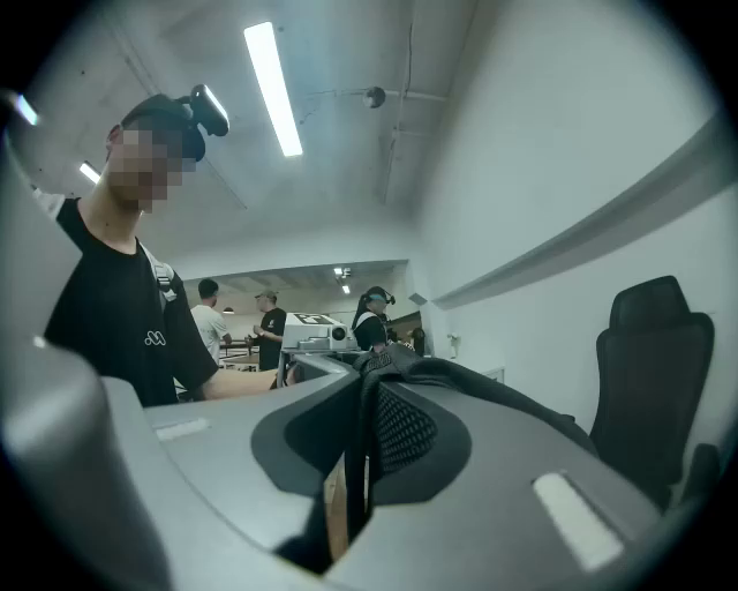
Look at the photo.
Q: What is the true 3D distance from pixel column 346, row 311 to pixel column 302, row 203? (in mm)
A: about 3516 mm
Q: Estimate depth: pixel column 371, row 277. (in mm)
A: about 5209 mm
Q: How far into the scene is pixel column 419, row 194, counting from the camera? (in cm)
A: about 223.1 cm
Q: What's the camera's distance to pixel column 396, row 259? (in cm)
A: about 247.5 cm
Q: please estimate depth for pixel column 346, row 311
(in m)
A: about 5.432 m
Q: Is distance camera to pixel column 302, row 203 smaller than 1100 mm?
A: no
